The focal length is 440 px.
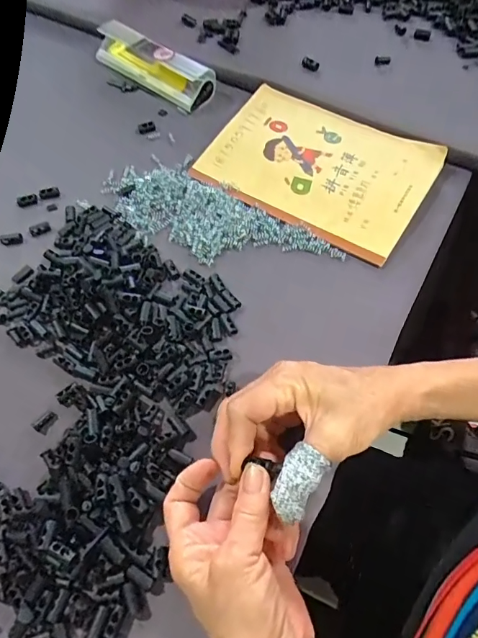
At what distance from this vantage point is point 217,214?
0.404m

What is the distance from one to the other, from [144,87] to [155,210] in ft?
0.607

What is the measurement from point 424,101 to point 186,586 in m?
0.517

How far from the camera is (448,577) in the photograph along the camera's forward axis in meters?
0.313

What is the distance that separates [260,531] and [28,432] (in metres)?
0.194

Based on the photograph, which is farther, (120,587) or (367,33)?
(367,33)

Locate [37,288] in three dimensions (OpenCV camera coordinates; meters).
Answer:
(-0.173, -0.026, 0.375)

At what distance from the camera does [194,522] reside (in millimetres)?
267

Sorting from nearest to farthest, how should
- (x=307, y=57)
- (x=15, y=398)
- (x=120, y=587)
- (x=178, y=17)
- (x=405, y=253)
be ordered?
(x=120, y=587) → (x=15, y=398) → (x=405, y=253) → (x=307, y=57) → (x=178, y=17)

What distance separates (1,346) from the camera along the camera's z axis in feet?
1.192

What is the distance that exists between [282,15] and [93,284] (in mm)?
429

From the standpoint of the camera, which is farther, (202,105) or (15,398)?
(202,105)

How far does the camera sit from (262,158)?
437 mm

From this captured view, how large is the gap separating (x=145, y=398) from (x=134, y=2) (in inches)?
21.40

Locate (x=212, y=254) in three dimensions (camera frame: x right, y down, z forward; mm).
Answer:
(-24, -57, 389)

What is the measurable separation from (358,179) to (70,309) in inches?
11.30

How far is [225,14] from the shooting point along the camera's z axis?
1.759 feet

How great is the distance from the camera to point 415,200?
1.323 feet

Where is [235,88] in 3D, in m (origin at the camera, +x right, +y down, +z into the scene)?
(-0.005, -0.262, 0.499)

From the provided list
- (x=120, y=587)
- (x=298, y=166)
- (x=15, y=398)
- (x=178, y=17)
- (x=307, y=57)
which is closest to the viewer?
(x=120, y=587)

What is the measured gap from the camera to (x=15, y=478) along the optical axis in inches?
12.22

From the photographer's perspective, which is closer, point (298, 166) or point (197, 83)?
point (298, 166)

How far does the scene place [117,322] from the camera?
1.151ft
